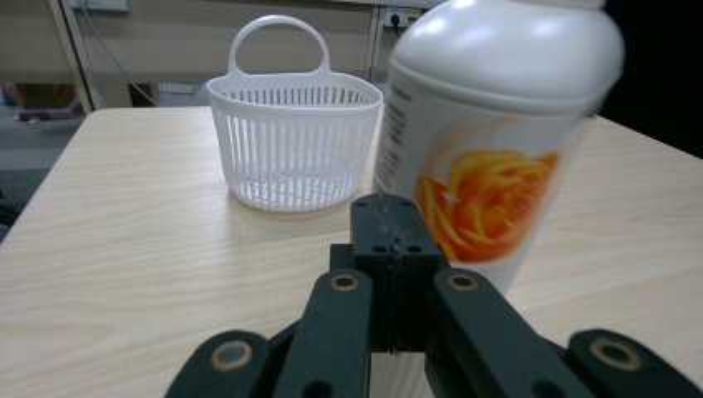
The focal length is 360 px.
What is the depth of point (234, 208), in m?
0.308
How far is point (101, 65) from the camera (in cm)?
133.2
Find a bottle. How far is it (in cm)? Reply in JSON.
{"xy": [506, 65], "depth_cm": 10.4}
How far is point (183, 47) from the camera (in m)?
1.390
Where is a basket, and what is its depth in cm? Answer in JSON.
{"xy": [295, 120], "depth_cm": 25.5}
